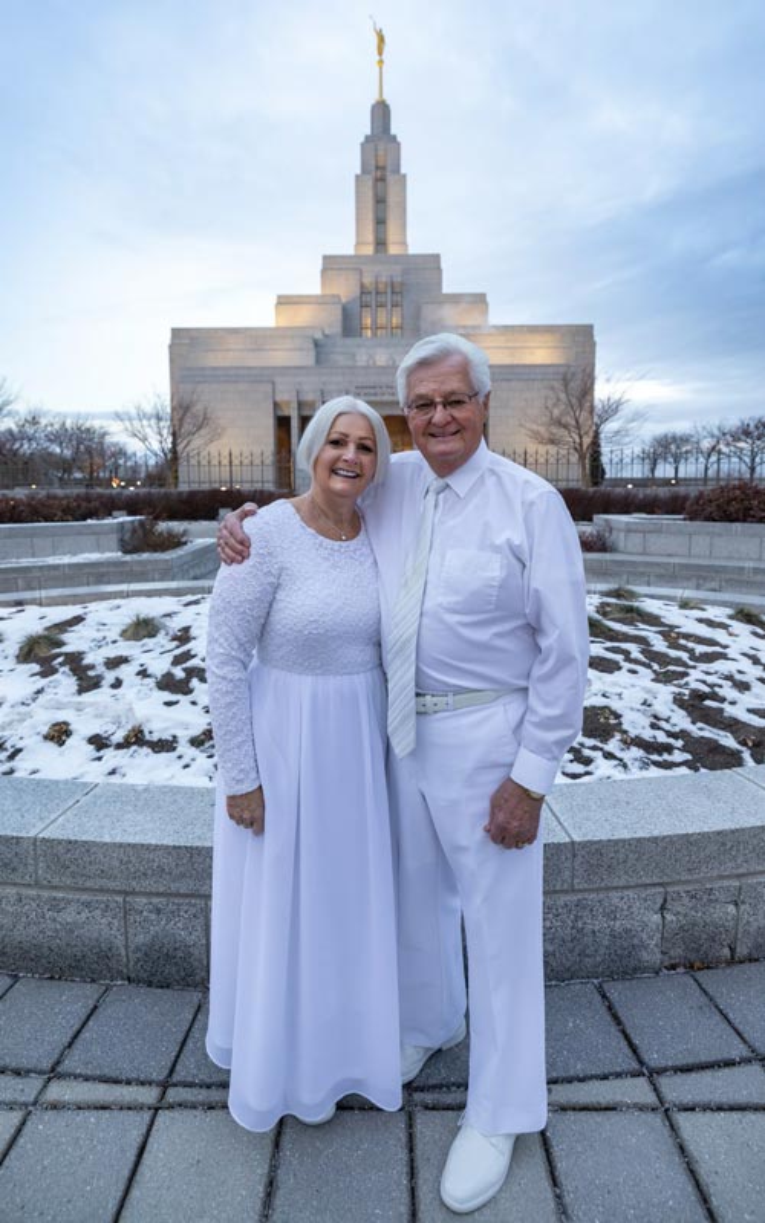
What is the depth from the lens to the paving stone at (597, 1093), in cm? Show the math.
Edge pixels: (549, 1097), (655, 1093)
Real span parallel to the image plane ≈ 31.9 cm
Apparent span = √((655 − 549)² + (1097 − 1093)²) = 106 px
Focal length ≈ 760 px
Distance from the camera = focal length × real span / apparent span = 760 × 31.9 / 106 = 228.7 cm
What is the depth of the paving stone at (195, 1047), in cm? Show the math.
Edge pixels: (204, 998), (204, 1084)
Real span parallel to the image plane ≈ 26.9 cm
Apparent span = 1084 − 998 = 86 px
Distance from the camera = focal length × real span / apparent span = 760 × 26.9 / 86 = 237.7 cm
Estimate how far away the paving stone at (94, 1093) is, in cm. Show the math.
Edge pixels: (44, 1093), (160, 1096)
Real span parallel to the image plane ≈ 34.8 cm
Apparent span = √((160 − 44)² + (1096 − 1093)²) = 116 px
Distance from the camera = focal length × real span / apparent span = 760 × 34.8 / 116 = 228.0 cm
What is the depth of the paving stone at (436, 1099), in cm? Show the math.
Edge pixels: (406, 1096), (465, 1101)
Real span parallel to the image plane ≈ 18.0 cm
Apparent span = √((465 − 406)² + (1101 − 1096)²) = 59 px
Distance from the camera = focal length × real span / apparent span = 760 × 18.0 / 59 = 231.9 cm
